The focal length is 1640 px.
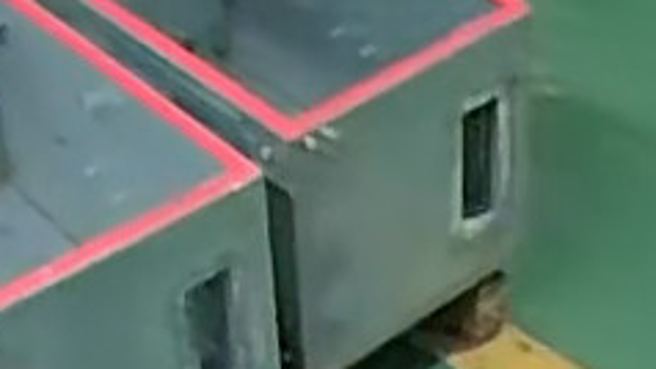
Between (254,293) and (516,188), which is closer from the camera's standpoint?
(254,293)

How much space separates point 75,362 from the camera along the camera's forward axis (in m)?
1.24

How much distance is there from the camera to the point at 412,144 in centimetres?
146.1

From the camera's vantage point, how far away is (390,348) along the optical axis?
5.173ft

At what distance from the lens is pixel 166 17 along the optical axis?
1841 mm

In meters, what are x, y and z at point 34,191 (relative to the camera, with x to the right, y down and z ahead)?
(-0.296, 0.007, 1.650)

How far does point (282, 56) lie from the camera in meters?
1.83

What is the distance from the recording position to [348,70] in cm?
176.4

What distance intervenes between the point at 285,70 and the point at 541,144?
357 millimetres

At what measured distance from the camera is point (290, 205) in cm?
138.4

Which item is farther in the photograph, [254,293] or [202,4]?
[202,4]

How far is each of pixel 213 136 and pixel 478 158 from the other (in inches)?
11.86

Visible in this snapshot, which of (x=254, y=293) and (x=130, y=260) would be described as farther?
(x=254, y=293)

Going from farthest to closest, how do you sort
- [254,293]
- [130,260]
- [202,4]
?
[202,4] → [254,293] → [130,260]

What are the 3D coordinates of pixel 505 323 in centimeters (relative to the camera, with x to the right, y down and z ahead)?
(17.9, 14.0, 164.1)

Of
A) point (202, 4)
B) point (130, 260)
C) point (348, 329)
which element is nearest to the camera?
point (130, 260)

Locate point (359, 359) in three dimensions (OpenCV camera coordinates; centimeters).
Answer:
(3.0, 16.3, 152.3)

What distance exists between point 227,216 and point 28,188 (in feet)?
1.35

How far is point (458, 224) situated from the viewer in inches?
61.02

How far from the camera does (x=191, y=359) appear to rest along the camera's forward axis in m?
1.34

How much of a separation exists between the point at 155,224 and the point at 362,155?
0.24 m

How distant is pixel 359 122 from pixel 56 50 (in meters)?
0.30

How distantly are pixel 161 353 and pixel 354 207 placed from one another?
239 millimetres
